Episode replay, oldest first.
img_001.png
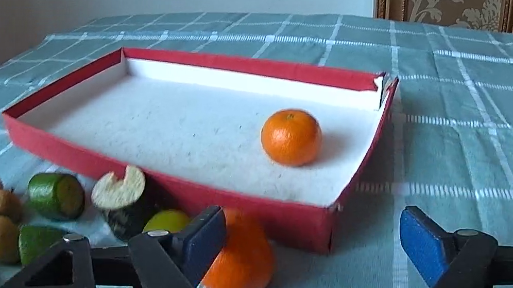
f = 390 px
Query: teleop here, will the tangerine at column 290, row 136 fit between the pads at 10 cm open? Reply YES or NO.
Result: YES
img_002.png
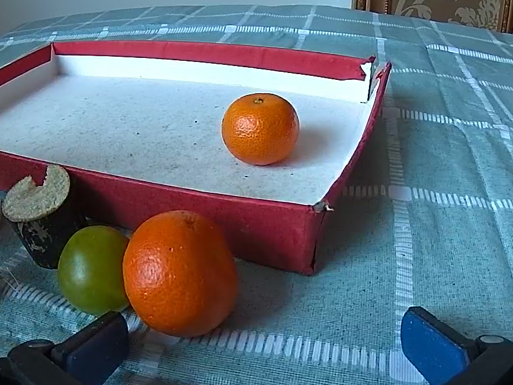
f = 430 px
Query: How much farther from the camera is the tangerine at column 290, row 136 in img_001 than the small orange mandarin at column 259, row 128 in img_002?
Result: 3.6 cm
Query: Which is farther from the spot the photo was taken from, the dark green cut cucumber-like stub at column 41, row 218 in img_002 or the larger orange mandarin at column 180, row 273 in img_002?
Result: the dark green cut cucumber-like stub
